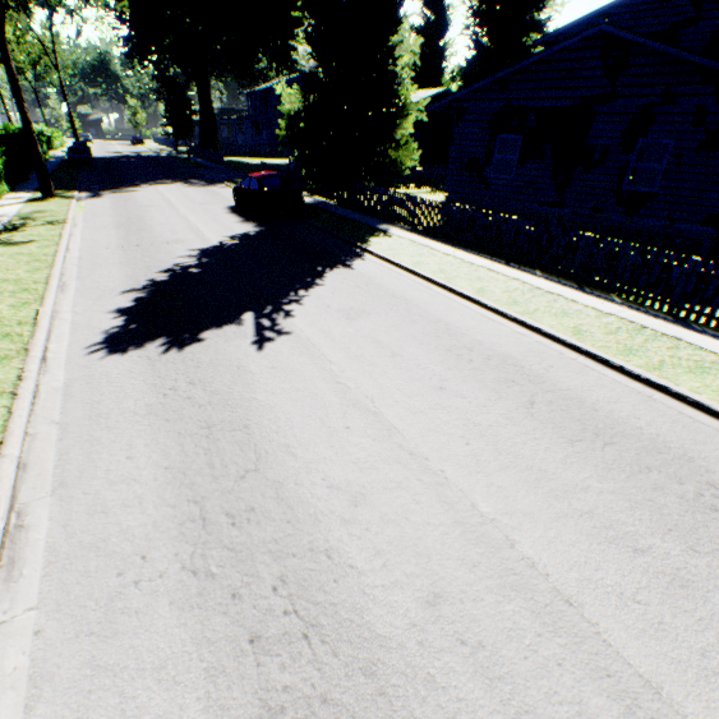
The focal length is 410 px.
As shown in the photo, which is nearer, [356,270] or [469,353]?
[469,353]

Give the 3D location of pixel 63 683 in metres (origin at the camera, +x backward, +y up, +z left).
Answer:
(-2.75, -2.32, 2.12)

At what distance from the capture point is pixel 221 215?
18.6 m

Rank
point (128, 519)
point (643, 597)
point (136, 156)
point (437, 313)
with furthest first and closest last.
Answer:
point (136, 156), point (437, 313), point (128, 519), point (643, 597)

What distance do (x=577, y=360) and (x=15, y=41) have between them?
81.1m

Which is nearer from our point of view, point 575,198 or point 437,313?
point 437,313

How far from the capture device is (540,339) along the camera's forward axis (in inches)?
327

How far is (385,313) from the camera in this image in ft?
29.8

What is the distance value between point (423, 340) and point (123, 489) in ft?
18.3

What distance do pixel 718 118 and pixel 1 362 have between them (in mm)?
19475

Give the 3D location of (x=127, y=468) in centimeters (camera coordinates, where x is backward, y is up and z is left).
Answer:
(-461, -127, 272)

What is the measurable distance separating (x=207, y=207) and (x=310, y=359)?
16.6 metres

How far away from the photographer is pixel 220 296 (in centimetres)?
955

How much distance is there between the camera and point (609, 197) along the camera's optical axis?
1560cm

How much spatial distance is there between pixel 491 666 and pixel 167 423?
4494 mm

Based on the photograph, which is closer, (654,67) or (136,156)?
(654,67)

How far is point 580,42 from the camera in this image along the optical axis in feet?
48.3

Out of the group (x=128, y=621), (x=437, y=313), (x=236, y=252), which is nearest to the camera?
(x=128, y=621)

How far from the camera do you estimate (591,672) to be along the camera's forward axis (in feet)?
10.0

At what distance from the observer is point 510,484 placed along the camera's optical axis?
4.72 m

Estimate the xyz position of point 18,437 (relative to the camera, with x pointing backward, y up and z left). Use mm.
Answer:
(-4802, -961, 4186)

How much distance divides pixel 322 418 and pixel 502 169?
22117mm

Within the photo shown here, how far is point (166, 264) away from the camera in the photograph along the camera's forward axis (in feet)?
38.1
